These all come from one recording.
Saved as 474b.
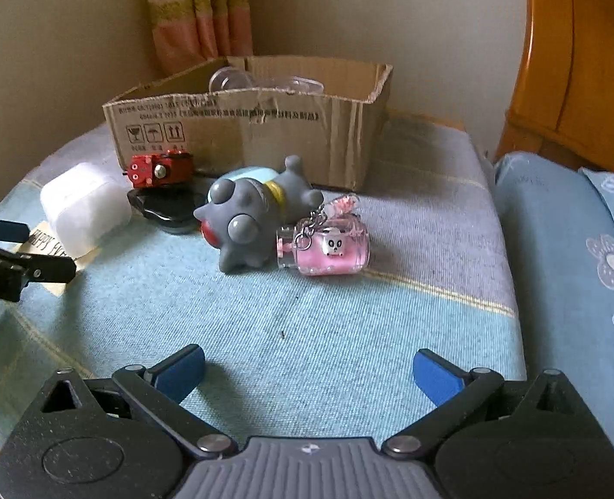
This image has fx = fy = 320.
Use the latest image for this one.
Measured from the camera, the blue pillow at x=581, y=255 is 0.367 m away.
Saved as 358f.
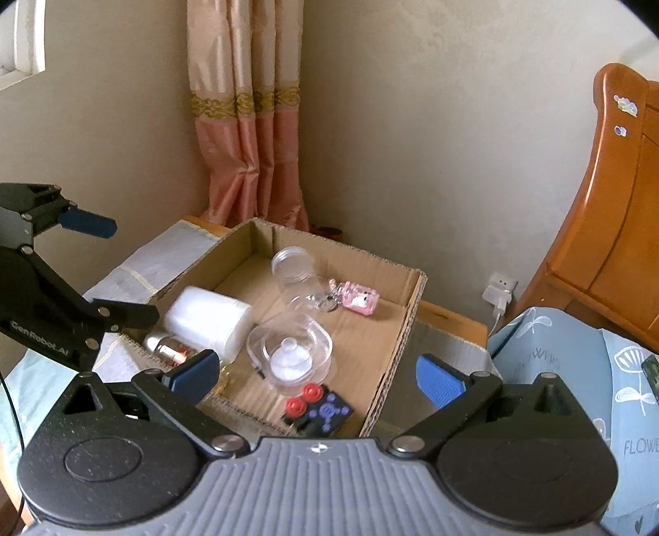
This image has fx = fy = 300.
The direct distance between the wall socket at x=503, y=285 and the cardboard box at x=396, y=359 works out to 0.738 m.
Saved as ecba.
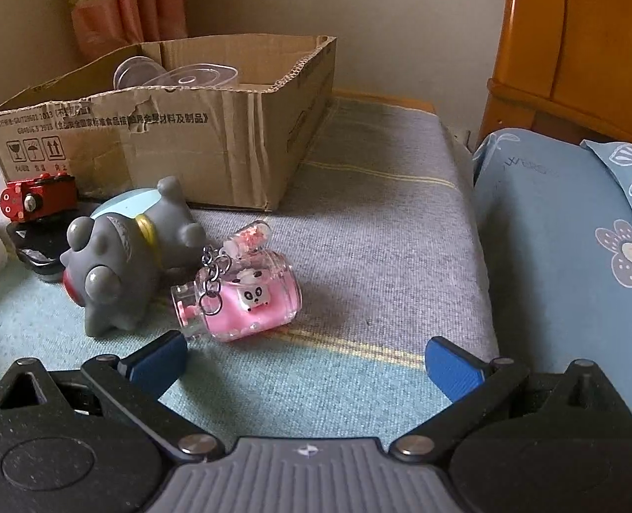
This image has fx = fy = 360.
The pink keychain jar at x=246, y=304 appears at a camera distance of 0.141 m.
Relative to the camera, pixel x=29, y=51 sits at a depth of 0.483 m.
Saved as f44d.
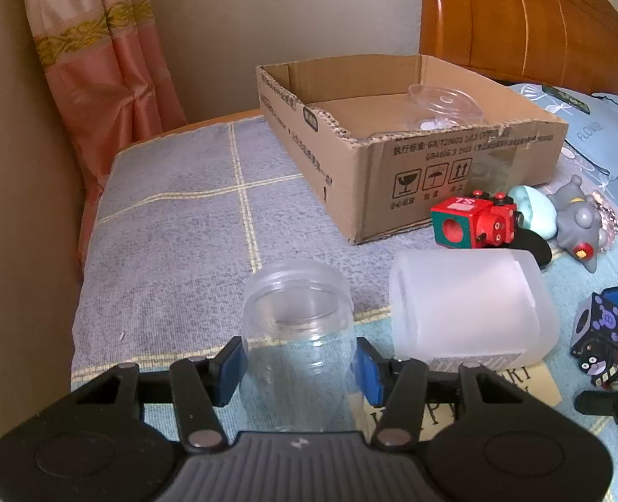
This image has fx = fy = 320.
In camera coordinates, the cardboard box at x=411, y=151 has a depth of 0.175 m.
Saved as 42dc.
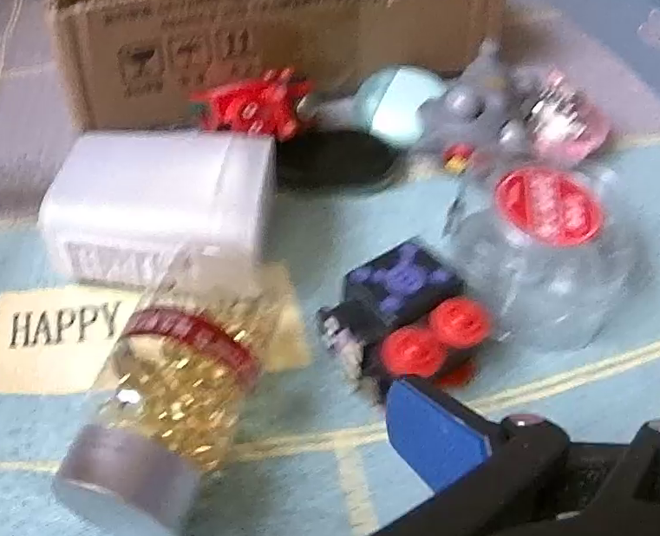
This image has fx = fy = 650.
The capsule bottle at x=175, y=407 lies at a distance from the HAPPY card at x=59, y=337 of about 0.084 m.
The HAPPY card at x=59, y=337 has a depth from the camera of 0.231 m.
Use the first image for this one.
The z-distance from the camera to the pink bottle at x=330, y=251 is 0.174 m.
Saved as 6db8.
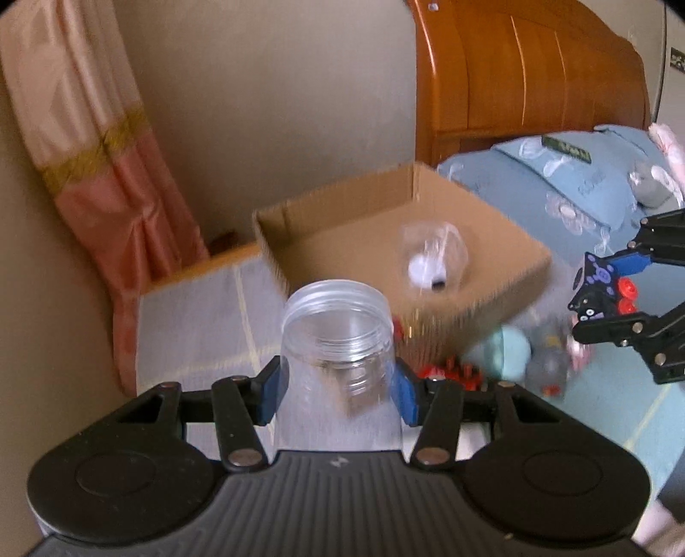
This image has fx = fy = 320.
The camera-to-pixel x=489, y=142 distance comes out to 0.823 m.
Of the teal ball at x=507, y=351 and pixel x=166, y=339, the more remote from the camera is pixel x=166, y=339.
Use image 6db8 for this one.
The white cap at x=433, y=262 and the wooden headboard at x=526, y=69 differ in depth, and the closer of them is the white cap.
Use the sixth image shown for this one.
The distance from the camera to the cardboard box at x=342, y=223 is 0.441 m.
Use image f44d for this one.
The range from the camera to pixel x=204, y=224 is 0.234 m.
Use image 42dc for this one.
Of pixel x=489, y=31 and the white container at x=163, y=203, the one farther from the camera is pixel x=489, y=31.
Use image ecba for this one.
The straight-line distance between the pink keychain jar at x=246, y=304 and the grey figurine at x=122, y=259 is 0.057 m.
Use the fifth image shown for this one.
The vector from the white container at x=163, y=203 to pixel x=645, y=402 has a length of 0.200 m.
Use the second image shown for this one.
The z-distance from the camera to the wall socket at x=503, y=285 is 0.815 m.
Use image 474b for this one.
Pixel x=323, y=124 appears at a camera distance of 0.218 m.
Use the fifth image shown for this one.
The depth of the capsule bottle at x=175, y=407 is 0.174 m.
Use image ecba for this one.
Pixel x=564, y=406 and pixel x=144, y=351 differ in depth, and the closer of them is pixel x=564, y=406.
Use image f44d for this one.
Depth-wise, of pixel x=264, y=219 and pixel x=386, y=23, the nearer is pixel x=264, y=219.
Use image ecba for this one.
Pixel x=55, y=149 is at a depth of 0.203 m.
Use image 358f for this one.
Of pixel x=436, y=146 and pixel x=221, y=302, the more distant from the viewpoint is pixel x=436, y=146.
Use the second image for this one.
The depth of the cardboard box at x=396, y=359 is 0.267 m.
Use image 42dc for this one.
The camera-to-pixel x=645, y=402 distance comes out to 0.227 m.
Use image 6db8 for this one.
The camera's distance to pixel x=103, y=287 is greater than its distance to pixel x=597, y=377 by 0.323 m.
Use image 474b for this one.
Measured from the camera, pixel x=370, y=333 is 0.161 m away.
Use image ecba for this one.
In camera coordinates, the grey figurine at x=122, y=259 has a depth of 0.140 m.
